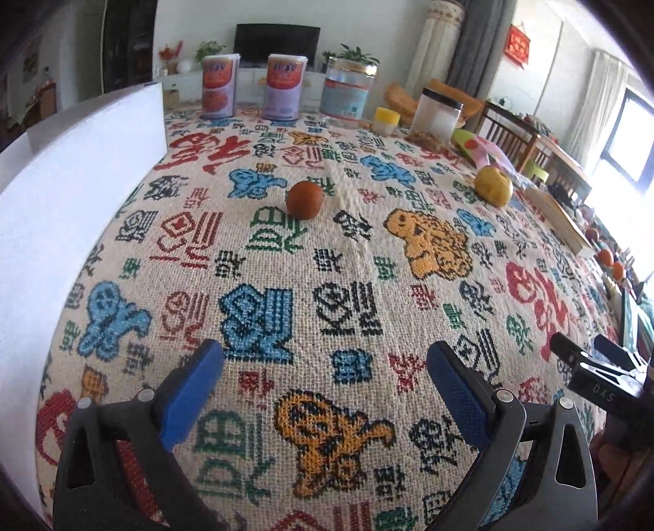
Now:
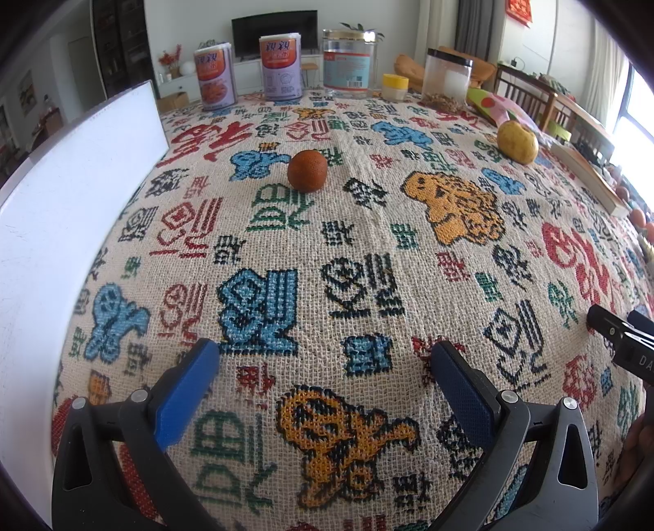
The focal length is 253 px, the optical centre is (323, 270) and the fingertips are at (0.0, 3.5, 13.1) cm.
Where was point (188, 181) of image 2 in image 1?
[187, 191]
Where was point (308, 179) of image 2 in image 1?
[305, 209]
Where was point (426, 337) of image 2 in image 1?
[400, 354]
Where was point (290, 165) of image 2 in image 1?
[288, 192]
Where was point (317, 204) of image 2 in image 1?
[310, 231]
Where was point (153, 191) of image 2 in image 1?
[152, 195]
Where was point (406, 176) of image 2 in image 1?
[389, 213]
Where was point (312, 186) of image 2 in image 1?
[307, 215]
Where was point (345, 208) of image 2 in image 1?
[334, 238]
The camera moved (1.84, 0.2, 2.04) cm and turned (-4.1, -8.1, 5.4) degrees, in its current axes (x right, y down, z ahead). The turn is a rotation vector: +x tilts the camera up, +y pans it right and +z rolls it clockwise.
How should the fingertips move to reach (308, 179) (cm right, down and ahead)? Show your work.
Match in image 1: (305, 209)
Lens distortion: small
Corrected for the turn = (305, 209) rotated by (4.1, 8.1, -5.4) degrees = (334, 190)
Disparity in x = 334 - 308 = 26 px
Pixels from centre = 334 - 323 = 11 px
Depth = (focal length · move right - pixels from centre · move ahead) / disparity = (253 · 1.84 - 11 · 2.04) / 26 = (465.52 - 22.44) / 26 = 443.08 / 26 = 17.0 cm
Right of the camera ≈ -1.1 cm
Down from the camera ≈ -6.5 cm
From the fingertips = (right, down, depth) - fingertips = (-1.1, -6.5, 17.0) - (0.0, 3.5, 13.1) = (-1.1, -10.0, 3.9) cm
Between the fingers? no
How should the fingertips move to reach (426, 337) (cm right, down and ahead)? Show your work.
Match in image 1: (400, 354)
Lens distortion: small
Corrected for the turn = (400, 354) rotated by (4.1, 8.1, -5.4) degrees = (446, 329)
Disparity in x = 446 - 426 = 20 px
Pixels from centre = 446 - 323 = 123 px
Depth = (focal length · move right - pixels from centre · move ahead) / disparity = (253 · 1.84 - 123 · 2.04) / 20 = (465.52 - 250.92) / 20 = 214.6 / 20 = 10.7 cm
Right of the camera ≈ 4.8 cm
Down from the camera ≈ 3.1 cm
From the fingertips = (right, down, depth) - fingertips = (4.8, 3.1, 10.7) - (0.0, 3.5, 13.1) = (4.8, -0.4, -2.4) cm
Between the fingers? maybe
